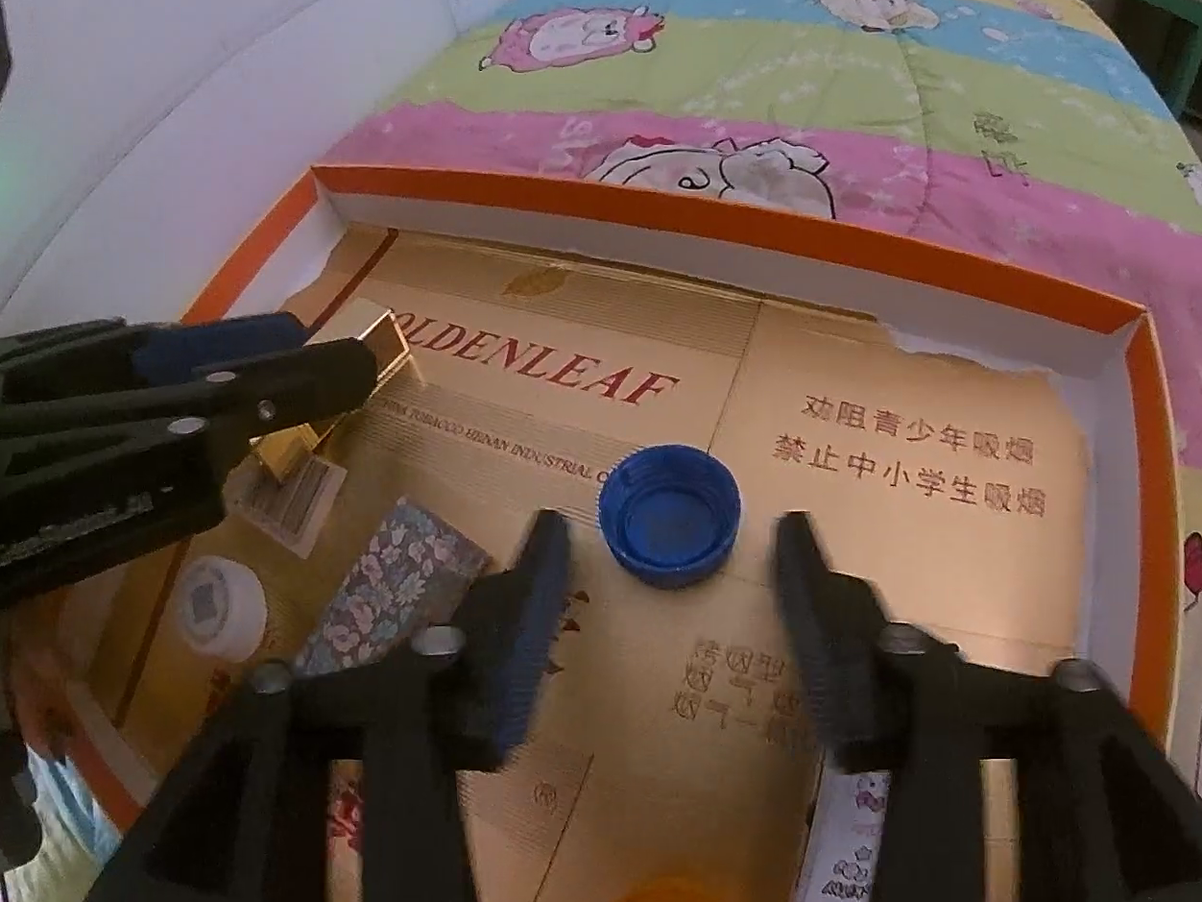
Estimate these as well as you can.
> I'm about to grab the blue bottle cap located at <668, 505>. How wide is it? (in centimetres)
3.0 cm.
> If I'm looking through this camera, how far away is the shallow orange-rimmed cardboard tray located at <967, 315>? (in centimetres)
15.0 cm.
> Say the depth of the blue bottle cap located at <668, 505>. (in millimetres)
129 mm.
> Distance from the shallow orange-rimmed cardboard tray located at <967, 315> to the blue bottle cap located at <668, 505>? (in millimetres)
96 mm.
